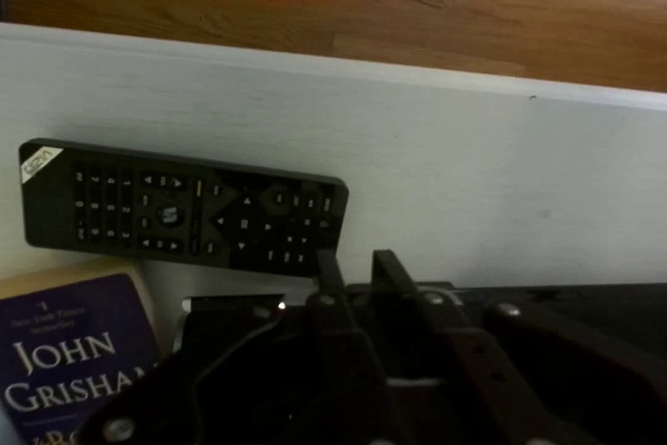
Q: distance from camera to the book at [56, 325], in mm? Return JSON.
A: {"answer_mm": 247}
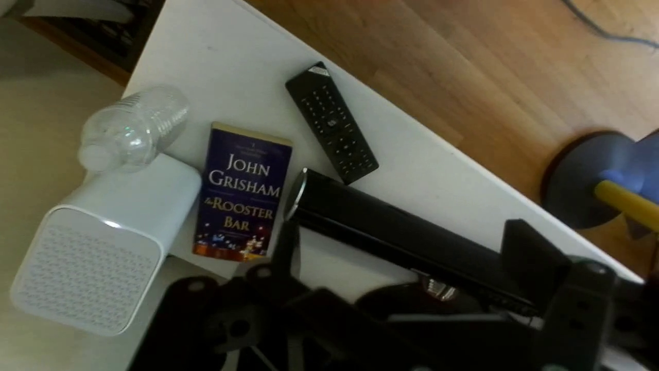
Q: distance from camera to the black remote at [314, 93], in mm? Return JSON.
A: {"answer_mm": 469}
